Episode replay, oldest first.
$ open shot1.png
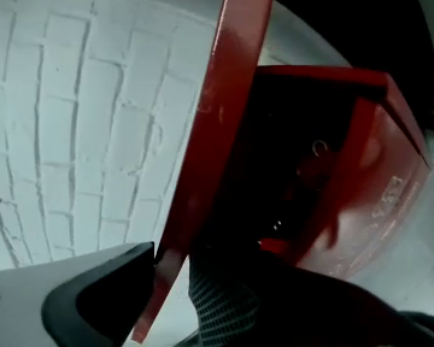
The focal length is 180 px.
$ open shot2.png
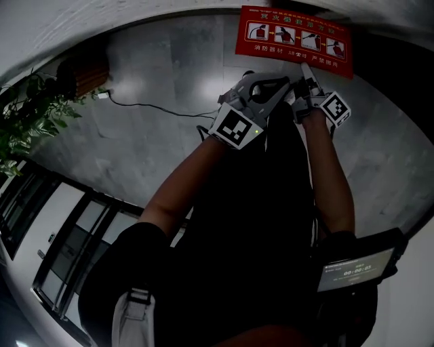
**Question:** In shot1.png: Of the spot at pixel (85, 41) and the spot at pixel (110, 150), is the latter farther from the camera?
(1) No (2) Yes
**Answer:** 2

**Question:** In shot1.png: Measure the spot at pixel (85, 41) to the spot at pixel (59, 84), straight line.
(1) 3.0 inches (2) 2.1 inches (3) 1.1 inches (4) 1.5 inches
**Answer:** 1

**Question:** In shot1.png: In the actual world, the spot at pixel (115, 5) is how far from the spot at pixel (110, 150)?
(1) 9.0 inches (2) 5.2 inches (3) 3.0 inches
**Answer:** 1

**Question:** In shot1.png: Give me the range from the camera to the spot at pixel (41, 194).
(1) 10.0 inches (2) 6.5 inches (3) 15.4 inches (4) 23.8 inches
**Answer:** 1

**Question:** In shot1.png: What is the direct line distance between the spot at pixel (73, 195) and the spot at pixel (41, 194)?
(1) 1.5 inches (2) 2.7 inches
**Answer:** 2

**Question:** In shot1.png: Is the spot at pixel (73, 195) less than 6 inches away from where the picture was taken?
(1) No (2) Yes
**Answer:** 1

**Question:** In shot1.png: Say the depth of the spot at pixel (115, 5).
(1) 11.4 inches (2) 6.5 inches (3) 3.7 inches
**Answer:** 2

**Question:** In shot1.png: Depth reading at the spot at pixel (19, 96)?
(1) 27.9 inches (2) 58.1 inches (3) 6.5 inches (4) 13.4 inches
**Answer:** 3

